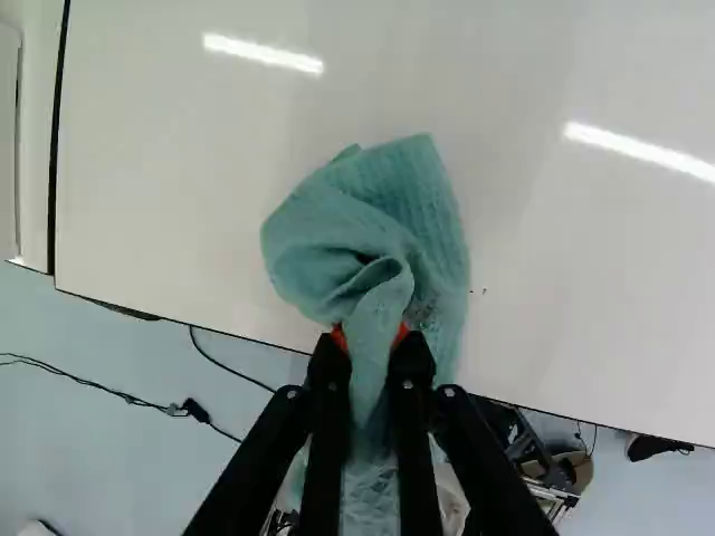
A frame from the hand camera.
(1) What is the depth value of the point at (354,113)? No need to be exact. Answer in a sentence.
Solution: From where the picture was taken, the point at (354,113) is about 17 cm away.
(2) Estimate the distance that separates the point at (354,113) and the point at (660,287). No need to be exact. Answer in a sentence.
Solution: The point at (354,113) and the point at (660,287) are 24 cm apart.
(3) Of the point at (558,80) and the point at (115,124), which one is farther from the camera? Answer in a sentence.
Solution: Between the point at (115,124) and the point at (558,80), the one lying at greater depth is the point at (115,124).
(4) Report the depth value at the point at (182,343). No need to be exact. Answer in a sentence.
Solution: The camera's distance to the point at (182,343) comes out to 111 cm.
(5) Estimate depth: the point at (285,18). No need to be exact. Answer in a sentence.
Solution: The image puts the point at (285,18) at a depth of 17 cm.
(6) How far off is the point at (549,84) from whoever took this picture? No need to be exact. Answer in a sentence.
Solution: In camera coordinates, the point at (549,84) has a depth of 16 cm.
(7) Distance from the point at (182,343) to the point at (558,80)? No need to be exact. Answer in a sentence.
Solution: From the point at (558,80) to the point at (182,343) it is 136 cm.
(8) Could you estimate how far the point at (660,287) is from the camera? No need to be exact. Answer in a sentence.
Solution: The camera depth at the point at (660,287) is 18 cm.
